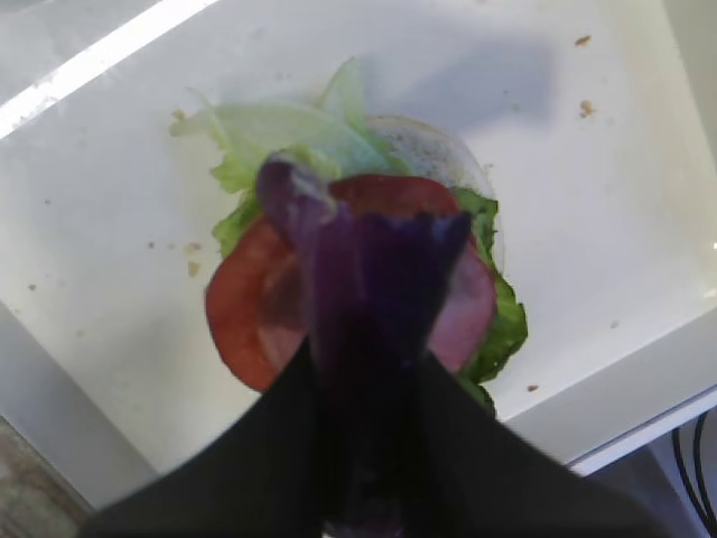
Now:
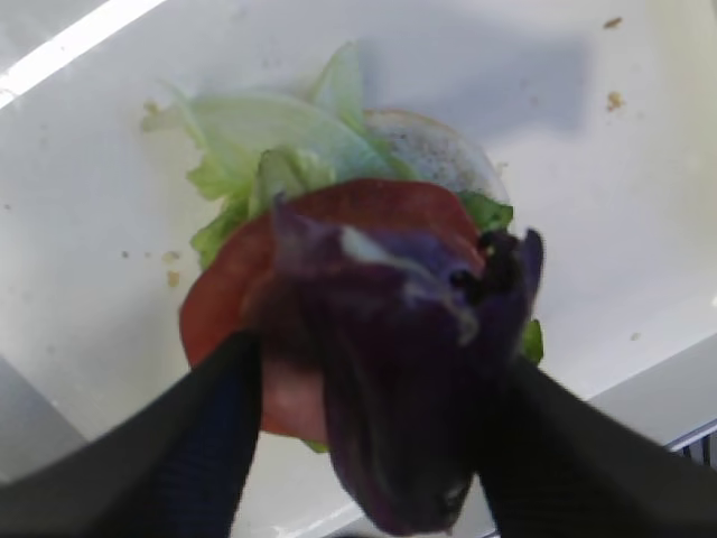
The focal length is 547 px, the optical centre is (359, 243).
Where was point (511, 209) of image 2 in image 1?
[496, 203]
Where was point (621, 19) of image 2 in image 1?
[590, 37]
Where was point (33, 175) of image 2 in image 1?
[72, 173]
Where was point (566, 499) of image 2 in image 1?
on the gripper
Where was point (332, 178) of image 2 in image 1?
[338, 174]
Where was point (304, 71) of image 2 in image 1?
[313, 82]
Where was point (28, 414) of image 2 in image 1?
[57, 394]
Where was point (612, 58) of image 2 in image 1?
[583, 72]
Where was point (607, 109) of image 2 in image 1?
[580, 116]
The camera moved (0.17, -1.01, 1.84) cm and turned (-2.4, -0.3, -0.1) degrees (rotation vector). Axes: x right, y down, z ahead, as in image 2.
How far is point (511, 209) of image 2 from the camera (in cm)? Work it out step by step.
Match in image 1: (496, 203)
Lens distortion: small
Corrected for the turn = (496, 203) rotated by (2.4, 0.3, 0.1) degrees = (500, 180)
Parallax in y = 180 - 209 = -29 px
Pixels from centre = 180 - 243 = -63 px
Depth = (focal length * move down - pixels from centre * move ahead) / parallax = (547 * (-1.01) - (-63) * 1.84) / (-29) = (-552.47 - (-115.92)) / (-29) = -436.55 / (-29) = 15.1 cm
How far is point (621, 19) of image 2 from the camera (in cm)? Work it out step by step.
Match in image 1: (590, 37)
Lens distortion: small
Corrected for the turn = (590, 37) rotated by (2.4, 0.3, 0.1) degrees = (598, 10)
Parallax in x = 598 - 621 = -23 px
Pixels from centre = 598 - 359 = 239 px
Depth = (focal length * move right - pixels from centre * move ahead) / parallax = (547 * 0.17 - 239 * 1.84) / (-23) = (92.99 - 439.76) / (-23) = -346.77 / (-23) = 15.1 cm
